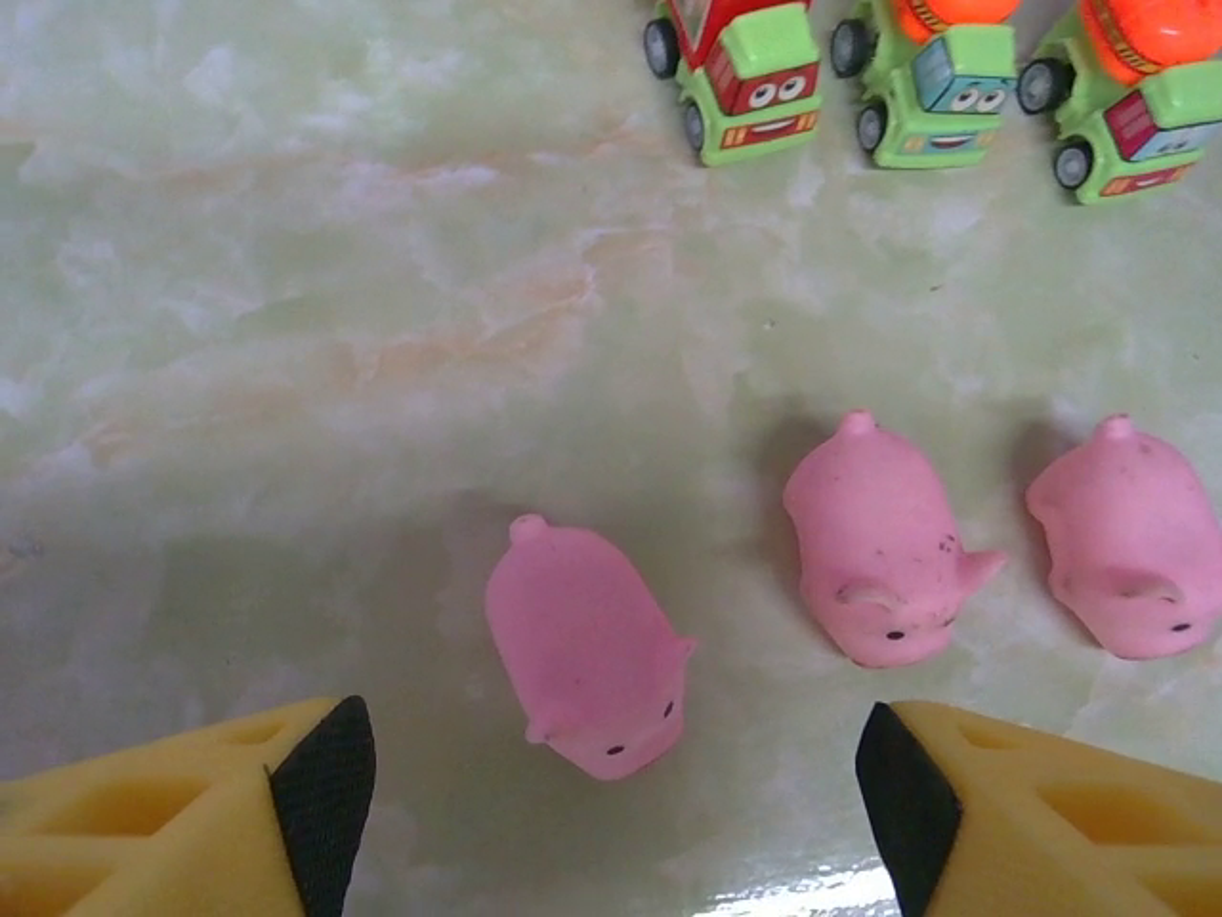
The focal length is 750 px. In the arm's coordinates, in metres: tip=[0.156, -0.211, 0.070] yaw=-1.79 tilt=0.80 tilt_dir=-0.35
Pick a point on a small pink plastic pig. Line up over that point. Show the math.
Small pink plastic pig: at (592, 650)
Going straight down, the gripper lands at: (594, 687)
Gap right in the picture ~ 0.000 m
Gap up in the picture ~ 0.006 m
Picture right, in the arm's axes = (cos(yaw), sin(yaw)) = (cos(-1.79), sin(-1.79)) = (-0.217, -0.976)
Picture up, in the arm's axes = (-sin(yaw), cos(yaw)) = (0.976, -0.217)
Move = gap right * picture right + gap up * picture up = 0.000 * (-0.217, -0.976) + 0.006 * (0.976, -0.217) = (0.006, -0.001) m
Goal = tip + move = (0.156, -0.211) + (0.006, -0.001) = (0.162, -0.212) m
Length of the move = sqrt(0.006**2 + (-0.001)**2) = 0.006 m
Lined up already (within 0.02 m)? 0.006 < 0.02, so yes
